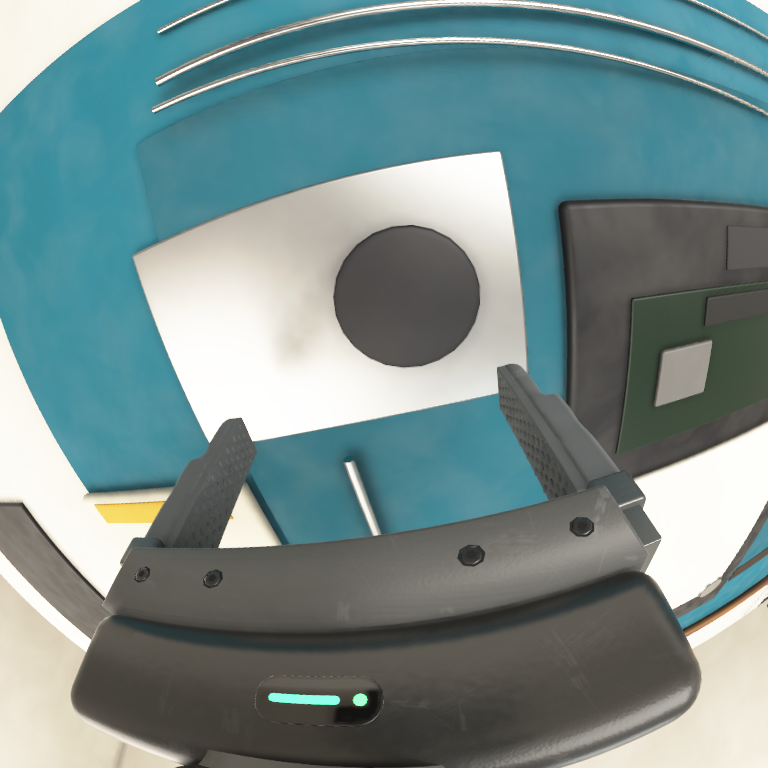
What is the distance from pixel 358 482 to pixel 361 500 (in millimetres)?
15

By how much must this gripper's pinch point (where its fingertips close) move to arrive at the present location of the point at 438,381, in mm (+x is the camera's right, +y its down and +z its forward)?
(36, -13, 44)

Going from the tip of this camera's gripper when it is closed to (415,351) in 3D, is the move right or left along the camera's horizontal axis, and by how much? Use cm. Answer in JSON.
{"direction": "right", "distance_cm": 2.2}

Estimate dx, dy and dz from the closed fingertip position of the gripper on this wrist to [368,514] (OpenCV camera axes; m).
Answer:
(-0.004, 0.073, 0.076)

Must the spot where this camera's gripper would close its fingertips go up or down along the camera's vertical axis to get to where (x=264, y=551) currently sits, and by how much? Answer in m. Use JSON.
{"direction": "down", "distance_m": 0.022}

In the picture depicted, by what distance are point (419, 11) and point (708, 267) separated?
220mm

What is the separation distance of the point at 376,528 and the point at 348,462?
6.1 centimetres

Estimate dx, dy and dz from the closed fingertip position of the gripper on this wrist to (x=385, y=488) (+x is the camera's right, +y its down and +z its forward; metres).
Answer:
(0.007, 0.056, 0.079)

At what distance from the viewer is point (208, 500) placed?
4.47 inches

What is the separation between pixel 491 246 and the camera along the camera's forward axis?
0.166m

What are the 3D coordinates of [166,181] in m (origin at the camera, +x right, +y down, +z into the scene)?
(-0.112, -0.104, 0.146)

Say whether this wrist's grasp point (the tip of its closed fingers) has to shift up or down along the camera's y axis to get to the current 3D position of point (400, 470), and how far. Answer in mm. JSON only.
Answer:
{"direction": "down", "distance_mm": 42}

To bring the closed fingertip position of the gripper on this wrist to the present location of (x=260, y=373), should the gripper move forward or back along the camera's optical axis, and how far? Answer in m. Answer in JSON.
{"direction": "forward", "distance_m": 0.040}

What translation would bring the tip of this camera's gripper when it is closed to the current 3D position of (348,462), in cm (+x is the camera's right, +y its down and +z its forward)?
(-1.4, 3.4, 5.7)

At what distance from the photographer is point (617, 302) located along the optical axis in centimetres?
17.1

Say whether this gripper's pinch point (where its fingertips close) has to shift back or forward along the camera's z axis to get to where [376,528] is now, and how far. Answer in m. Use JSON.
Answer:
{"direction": "forward", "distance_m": 0.084}

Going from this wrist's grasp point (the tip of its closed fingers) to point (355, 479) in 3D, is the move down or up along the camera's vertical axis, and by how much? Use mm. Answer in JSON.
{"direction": "down", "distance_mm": 45}

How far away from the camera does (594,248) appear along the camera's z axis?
15.9cm

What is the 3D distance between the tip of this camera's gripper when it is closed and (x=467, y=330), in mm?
67

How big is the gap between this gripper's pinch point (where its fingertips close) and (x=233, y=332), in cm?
8.8
